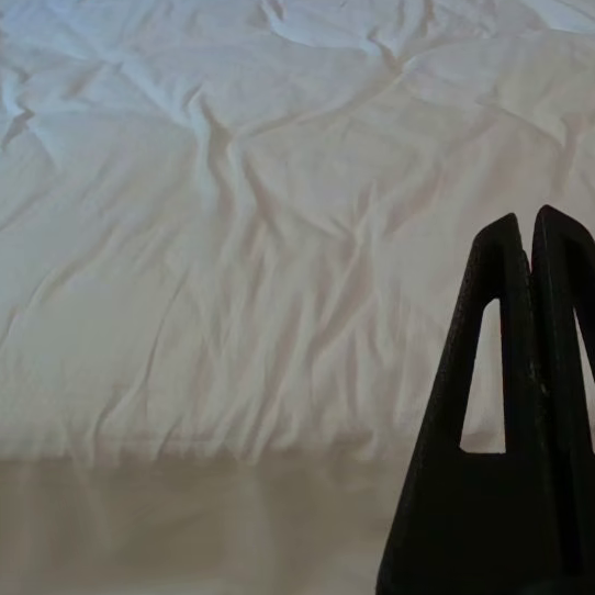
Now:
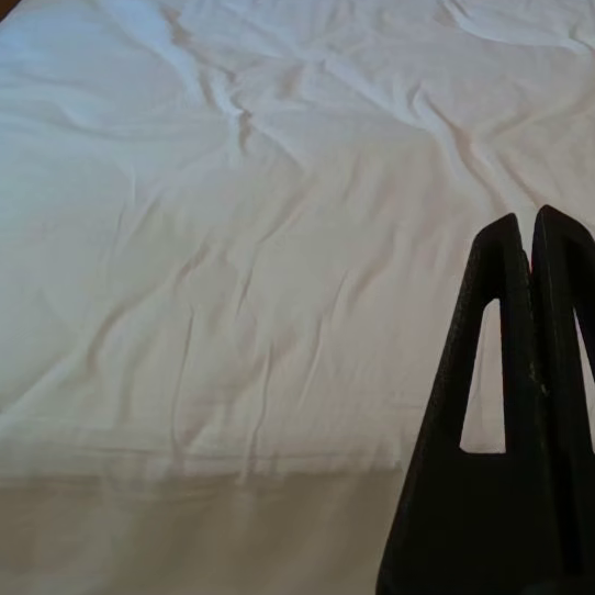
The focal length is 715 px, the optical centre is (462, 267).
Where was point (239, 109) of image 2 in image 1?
[22, 109]
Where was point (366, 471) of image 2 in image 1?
[38, 459]
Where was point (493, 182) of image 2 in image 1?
[231, 181]
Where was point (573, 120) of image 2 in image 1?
[333, 120]
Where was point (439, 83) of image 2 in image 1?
[221, 85]
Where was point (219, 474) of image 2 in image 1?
out of view
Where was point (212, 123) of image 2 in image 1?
out of view
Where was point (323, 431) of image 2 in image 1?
out of view
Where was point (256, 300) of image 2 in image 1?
out of view
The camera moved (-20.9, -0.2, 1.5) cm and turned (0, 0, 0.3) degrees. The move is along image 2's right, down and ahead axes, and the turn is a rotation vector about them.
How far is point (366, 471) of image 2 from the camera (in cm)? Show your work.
In image 1: (38, 459)
Lens distortion: small
With the camera's turn undone = (38, 459) rotated by (0, 0, -0.3) degrees = (39, 461)
Disparity in x = 39 - 366 = -327 px
Pixels from centre = 39 - 462 = -423 px
Depth = (focal length * move right - pixels from centre * move ahead) / disparity = (715 * (-20.9) - (-423) * 1.5) / (-327) = (-14943.5 - (-634.5)) / (-327) = -14309 / (-327) = 43.8 cm
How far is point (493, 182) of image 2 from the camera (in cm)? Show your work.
In image 1: (231, 181)
Lens distortion: small
With the camera's turn undone = (231, 181) rotated by (0, 0, -0.3) degrees = (231, 182)
Disparity in x = 231 - 493 = -262 px
Pixels from centre = 231 - 462 = -231 px
Depth = (focal length * move right - pixels from centre * move ahead) / disparity = (715 * (-20.9) - (-231) * 1.5) / (-262) = (-14943.5 - (-346.5)) / (-262) = -14597 / (-262) = 55.7 cm
